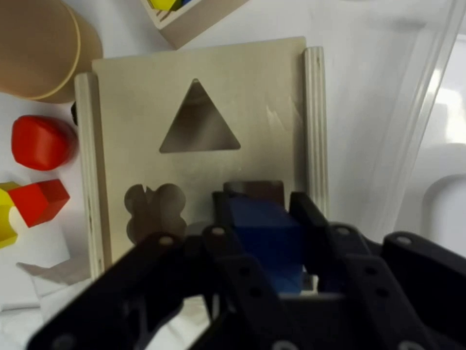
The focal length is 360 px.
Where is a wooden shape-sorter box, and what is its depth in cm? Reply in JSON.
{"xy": [202, 117], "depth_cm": 20.8}
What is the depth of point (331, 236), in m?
0.124
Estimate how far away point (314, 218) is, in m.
0.140
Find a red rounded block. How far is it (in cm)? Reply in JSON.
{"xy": [45, 141], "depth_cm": 32.1}
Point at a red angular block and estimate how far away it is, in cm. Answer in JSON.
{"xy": [41, 198], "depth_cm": 32.6}
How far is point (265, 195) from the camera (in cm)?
20.4
